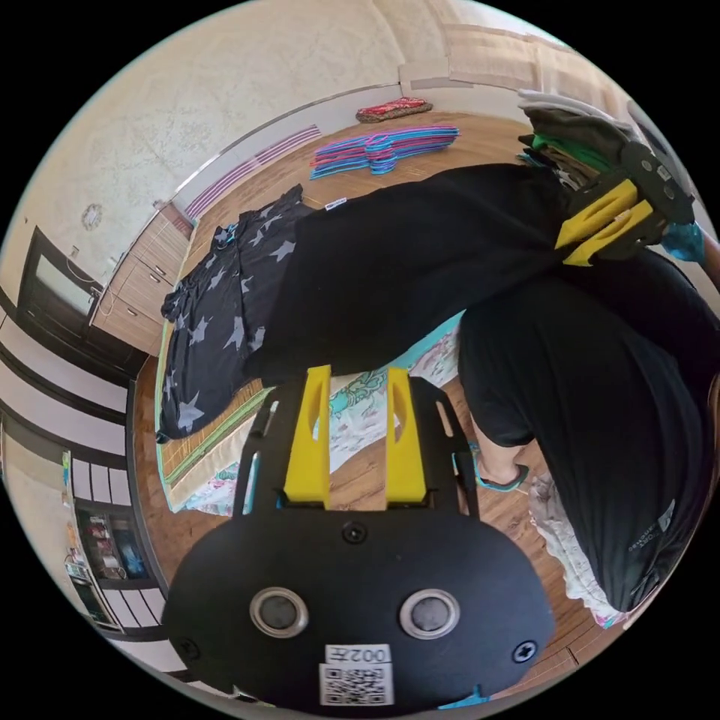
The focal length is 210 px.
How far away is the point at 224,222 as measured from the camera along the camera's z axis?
2.647 feet

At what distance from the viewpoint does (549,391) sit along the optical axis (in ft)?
0.509

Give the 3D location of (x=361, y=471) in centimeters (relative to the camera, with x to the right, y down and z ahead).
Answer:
(-1.1, 41.5, 78.2)

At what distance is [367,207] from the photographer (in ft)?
1.059

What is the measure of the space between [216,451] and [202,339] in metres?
0.263

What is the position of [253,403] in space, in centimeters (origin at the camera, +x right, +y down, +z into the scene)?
(-15.6, 5.1, 27.0)

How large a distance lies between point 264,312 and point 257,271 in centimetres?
14.6

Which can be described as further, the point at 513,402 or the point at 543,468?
the point at 543,468

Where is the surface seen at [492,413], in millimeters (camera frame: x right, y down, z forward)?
(192, 71, 281)

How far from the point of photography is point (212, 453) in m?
0.269

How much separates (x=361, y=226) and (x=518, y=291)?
26.4cm

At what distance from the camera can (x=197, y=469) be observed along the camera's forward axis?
271 millimetres

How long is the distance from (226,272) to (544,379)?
0.670 meters

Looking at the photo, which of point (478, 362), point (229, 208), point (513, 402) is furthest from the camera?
point (229, 208)

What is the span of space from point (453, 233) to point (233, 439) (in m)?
0.422

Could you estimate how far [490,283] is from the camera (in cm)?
20.1

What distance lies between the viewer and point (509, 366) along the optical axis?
0.675 feet

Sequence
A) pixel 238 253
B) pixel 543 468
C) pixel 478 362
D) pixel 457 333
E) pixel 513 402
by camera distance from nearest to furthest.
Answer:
pixel 513 402
pixel 478 362
pixel 457 333
pixel 238 253
pixel 543 468

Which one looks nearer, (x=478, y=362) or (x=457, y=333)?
(x=478, y=362)

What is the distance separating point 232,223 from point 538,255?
43.37 inches

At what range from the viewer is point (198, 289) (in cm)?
51.1

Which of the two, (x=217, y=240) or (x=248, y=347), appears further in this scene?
(x=217, y=240)

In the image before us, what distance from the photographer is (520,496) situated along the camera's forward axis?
22.01 inches
